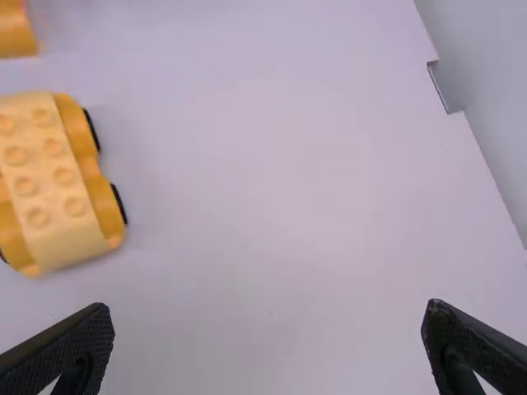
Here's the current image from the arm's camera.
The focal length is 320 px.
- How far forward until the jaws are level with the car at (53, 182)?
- Looks like 2.9 inches.
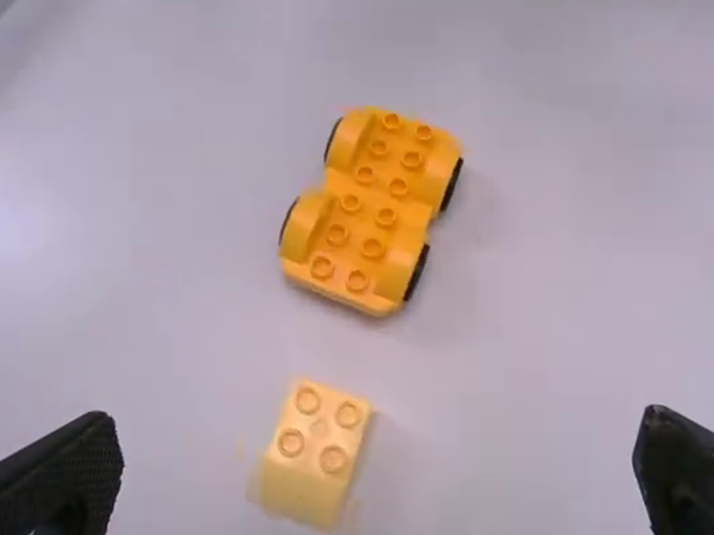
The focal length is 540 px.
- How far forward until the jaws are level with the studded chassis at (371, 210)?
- Looks like 5.8 inches.
